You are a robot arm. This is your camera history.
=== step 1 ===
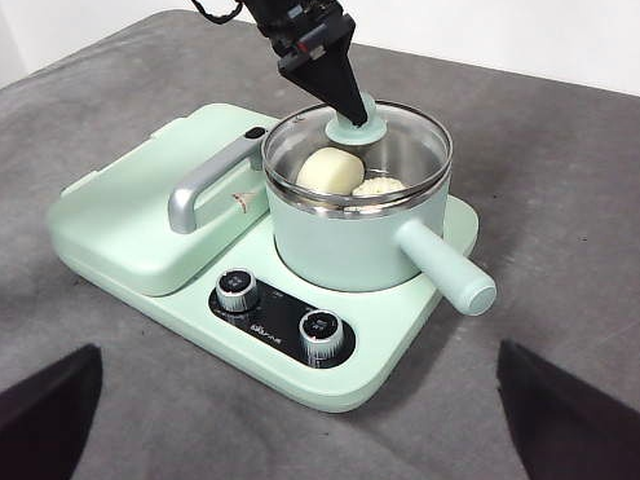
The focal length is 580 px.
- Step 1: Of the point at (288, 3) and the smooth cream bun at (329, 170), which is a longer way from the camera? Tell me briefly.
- The farther one is the smooth cream bun at (329, 170).
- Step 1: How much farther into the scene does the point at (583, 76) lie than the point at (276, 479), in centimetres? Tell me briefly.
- Roughly 38 cm.
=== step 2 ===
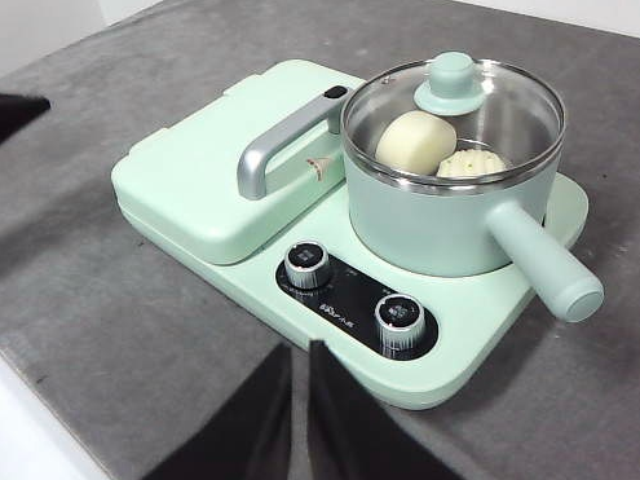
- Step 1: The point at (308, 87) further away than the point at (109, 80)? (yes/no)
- no
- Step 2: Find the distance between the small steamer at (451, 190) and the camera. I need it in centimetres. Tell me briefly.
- 37 cm from the camera.
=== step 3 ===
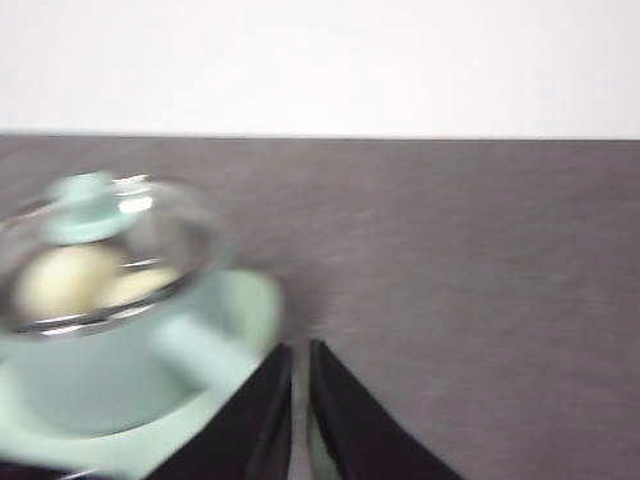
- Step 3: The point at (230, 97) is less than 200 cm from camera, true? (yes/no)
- yes
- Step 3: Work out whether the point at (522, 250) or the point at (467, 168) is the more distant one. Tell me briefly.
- The point at (467, 168) is farther.
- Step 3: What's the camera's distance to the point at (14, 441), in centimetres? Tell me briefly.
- 35 cm, roughly.
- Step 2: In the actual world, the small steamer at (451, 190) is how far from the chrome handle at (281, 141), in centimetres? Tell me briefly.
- Looks like 15 cm.
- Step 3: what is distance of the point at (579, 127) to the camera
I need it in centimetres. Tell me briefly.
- It's roughly 73 cm from the lens.
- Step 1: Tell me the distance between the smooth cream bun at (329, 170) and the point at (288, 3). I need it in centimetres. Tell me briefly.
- Best guess: 15 cm.
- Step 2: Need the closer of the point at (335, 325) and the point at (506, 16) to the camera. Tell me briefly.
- The point at (335, 325) is closest.
